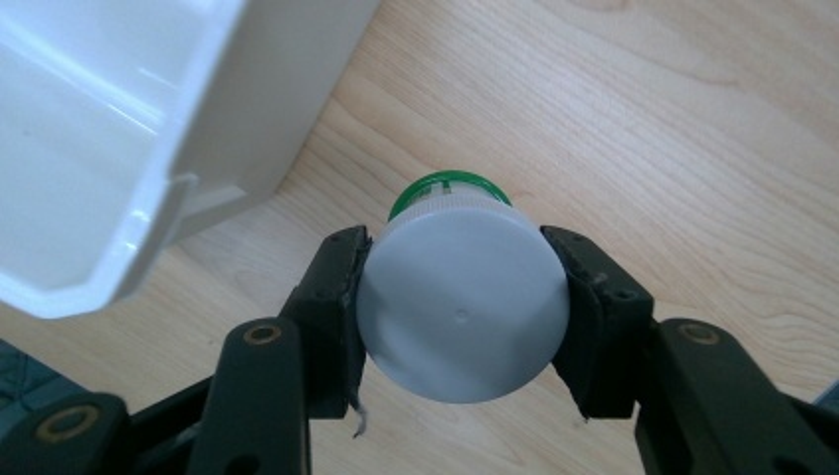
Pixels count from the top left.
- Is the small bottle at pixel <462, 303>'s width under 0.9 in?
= No
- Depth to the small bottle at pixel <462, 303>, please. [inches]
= 3.2
